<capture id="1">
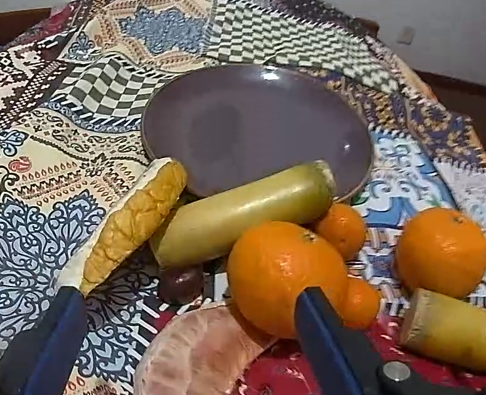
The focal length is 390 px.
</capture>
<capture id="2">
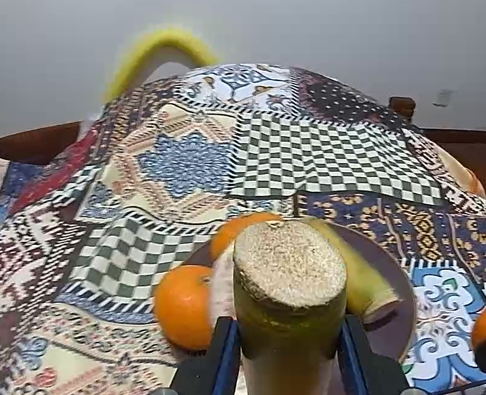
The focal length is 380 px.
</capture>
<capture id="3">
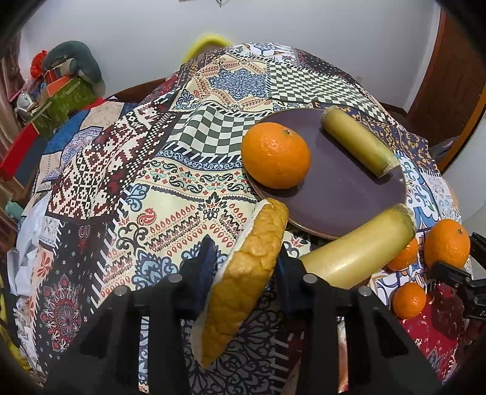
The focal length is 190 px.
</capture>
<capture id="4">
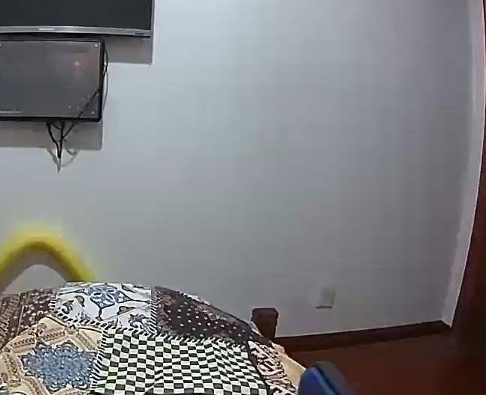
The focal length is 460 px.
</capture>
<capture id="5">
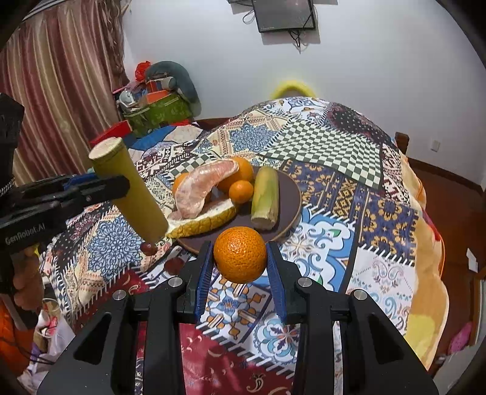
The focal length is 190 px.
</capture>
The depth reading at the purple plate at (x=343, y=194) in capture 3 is 170 mm.
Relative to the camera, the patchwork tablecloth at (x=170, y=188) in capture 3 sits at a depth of 159 mm.
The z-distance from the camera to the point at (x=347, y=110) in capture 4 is 1941 mm.
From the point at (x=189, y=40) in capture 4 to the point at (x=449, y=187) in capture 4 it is 1498 mm.
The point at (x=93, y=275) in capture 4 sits 1652 mm from the camera.
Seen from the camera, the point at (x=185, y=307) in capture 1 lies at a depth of 208 mm.
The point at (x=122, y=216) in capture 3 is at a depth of 130 mm.
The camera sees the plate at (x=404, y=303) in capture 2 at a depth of 262 mm.
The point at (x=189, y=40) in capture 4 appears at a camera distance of 1656 mm.
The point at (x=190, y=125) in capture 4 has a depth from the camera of 1704 mm.
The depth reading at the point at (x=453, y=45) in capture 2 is 1437 mm.
